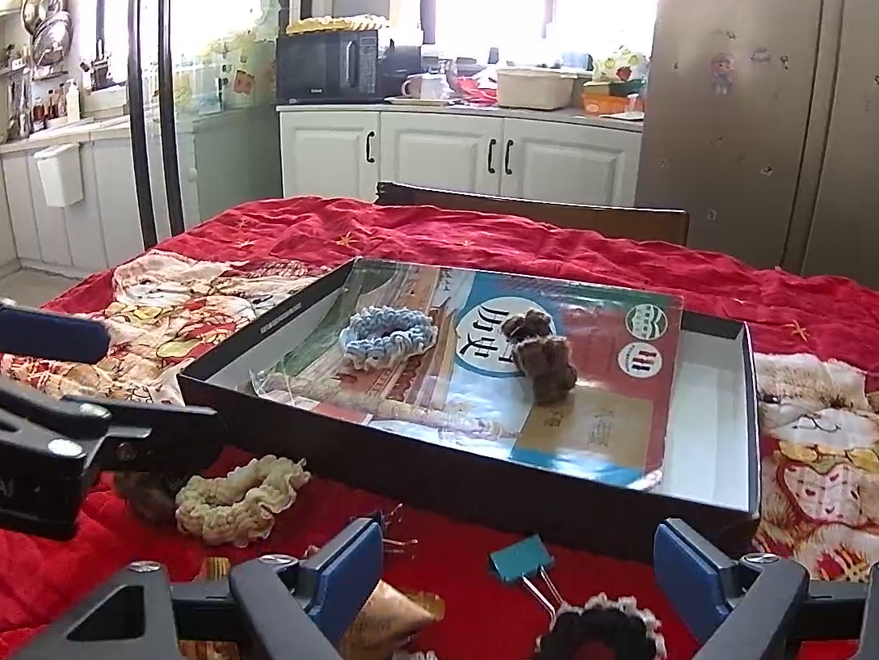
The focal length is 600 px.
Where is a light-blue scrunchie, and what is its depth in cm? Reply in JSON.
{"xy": [378, 335], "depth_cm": 42.1}
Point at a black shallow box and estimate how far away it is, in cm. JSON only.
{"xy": [710, 459], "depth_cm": 33.6}
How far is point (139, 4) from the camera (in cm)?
128.6
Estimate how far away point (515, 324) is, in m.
0.374
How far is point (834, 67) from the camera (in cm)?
110.5
